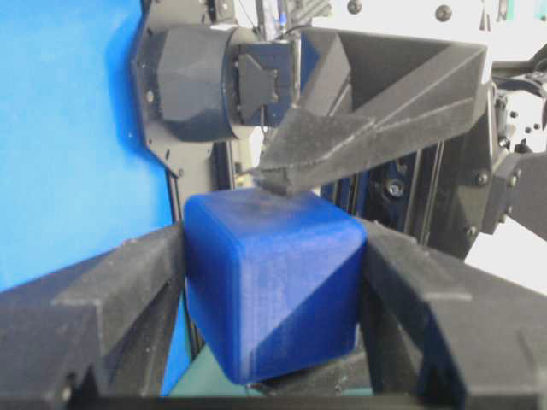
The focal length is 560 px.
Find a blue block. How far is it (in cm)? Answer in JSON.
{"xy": [271, 281], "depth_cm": 12.5}
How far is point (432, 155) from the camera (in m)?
0.21
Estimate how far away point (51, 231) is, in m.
0.46
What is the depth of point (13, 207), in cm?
41.7
